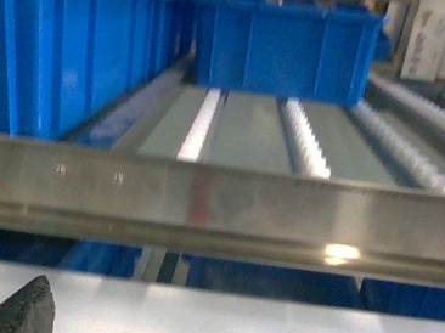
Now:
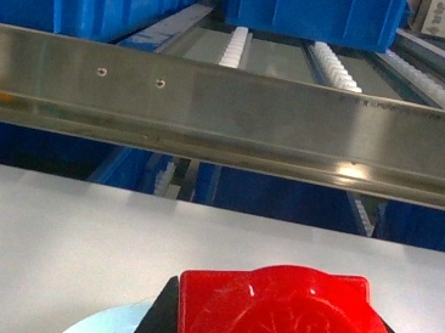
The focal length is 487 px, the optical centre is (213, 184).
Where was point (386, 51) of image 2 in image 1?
[357, 103]
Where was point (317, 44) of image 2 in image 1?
[288, 103]
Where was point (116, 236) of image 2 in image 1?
[84, 330]
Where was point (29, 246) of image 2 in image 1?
out of view
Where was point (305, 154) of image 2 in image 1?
[268, 237]
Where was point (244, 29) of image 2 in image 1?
[216, 93]
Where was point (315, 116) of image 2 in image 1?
[274, 200]
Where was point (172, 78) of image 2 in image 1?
[129, 172]
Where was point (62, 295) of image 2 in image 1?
out of view
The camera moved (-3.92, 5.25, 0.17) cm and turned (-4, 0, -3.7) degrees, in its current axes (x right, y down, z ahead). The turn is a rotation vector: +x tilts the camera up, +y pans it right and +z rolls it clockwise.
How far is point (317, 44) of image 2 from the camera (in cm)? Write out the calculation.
Same point in image 1: (288, 103)
Lens distortion: small
With the camera's turn undone = (288, 103) rotated by (4, 0, 3.7) degrees = (295, 73)
Parallax in y = 73 − 44 = 29 px
Pixels from centre = 73 − 184 = -111 px
Depth = (focal length × move down − pixels from centre × move ahead) / parallax = (487 × 5.25 − (-111) × 0.17) / 29 = (2556.75 − (-18.87)) / 29 = 2575.62 / 29 = 88.8 cm
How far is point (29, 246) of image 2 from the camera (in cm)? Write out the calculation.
Same point in image 1: out of view, so can't triangulate
Depth by eye ≈ 47.2 cm
